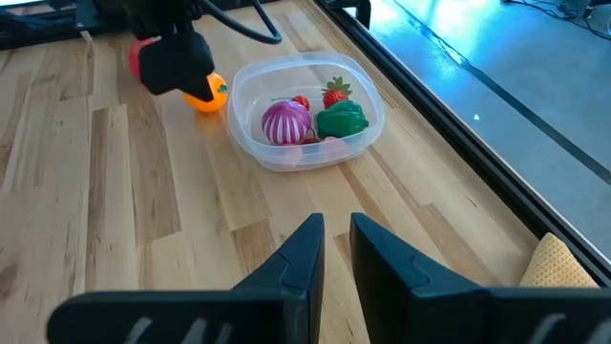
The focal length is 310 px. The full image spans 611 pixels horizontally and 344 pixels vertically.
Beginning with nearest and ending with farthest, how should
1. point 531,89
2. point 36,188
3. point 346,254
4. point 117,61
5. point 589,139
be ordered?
1. point 346,254
2. point 36,188
3. point 117,61
4. point 589,139
5. point 531,89

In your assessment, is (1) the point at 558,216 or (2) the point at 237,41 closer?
(1) the point at 558,216

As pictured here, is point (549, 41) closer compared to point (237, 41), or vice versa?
point (237, 41)

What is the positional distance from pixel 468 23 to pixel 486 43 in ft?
0.963

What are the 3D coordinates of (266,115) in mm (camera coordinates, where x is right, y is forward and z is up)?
(-53, 358, 68)

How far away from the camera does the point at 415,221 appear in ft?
1.025

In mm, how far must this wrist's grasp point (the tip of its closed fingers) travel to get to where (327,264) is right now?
188

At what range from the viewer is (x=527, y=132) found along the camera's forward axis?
1.685m

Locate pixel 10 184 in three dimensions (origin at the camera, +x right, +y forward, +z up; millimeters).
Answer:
(-331, 338, -11)

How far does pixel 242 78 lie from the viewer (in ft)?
1.253

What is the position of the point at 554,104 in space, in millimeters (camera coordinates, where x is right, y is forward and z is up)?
(1427, 1827, 416)

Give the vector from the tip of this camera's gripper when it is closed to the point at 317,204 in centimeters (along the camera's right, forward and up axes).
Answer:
(-0.6, 21.6, -1.2)

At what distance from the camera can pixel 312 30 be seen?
54.6 cm

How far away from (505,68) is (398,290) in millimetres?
2458

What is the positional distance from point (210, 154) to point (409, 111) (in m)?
0.260

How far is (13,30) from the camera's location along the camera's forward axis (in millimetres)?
496

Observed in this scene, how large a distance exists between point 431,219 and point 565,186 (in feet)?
5.181

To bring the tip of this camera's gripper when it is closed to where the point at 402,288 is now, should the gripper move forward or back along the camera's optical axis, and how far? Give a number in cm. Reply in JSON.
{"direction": "back", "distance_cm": 4.8}

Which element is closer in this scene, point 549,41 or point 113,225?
point 113,225

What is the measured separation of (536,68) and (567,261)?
2328 mm

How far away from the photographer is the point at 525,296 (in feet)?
0.117

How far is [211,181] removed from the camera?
0.344 m

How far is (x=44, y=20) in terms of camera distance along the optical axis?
52.1cm

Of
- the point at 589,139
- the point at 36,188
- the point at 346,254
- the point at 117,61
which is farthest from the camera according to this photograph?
the point at 589,139

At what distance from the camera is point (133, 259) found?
0.944ft

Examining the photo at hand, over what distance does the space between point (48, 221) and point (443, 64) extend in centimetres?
225.4

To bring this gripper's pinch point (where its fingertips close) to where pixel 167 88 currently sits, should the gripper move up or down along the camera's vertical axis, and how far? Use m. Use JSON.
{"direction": "up", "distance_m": 0.101}
